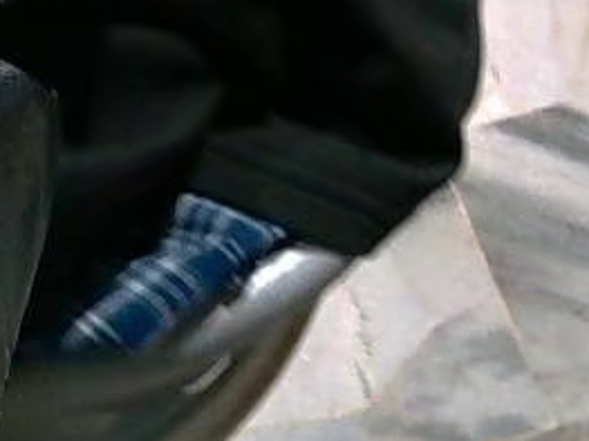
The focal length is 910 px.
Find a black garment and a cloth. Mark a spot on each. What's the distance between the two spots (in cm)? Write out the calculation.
Black garment: pixel (265, 52), depth ≈ 24.7 cm
Cloth: pixel (211, 247), depth ≈ 22.4 cm
Gap across the image ≈ 5.1 cm
Depth gap = 24.7 - 22.4 = 2.3 cm
Distance = √(gap across the image² + depth gap²) = √(5.1² + 2.3²) = 5.6 cm
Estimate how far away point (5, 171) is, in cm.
8.4
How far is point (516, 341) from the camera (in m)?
0.925
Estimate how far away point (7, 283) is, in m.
0.088
